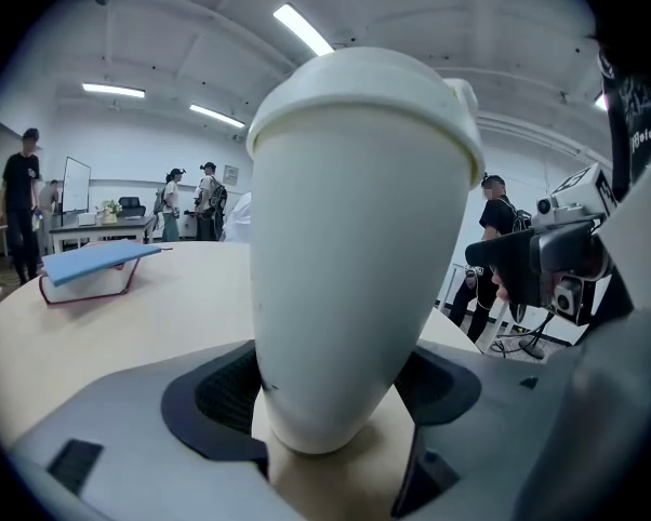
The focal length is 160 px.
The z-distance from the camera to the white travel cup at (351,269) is 5.3 centimetres.
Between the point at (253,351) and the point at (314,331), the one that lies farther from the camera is the point at (253,351).
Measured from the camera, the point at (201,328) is 18.0 centimetres away.
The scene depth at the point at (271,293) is 6.6 centimetres.
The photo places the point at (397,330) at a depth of 6.2 centimetres.
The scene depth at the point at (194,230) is 391.5 centimetres.
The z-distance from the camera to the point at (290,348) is 6.8 centimetres.
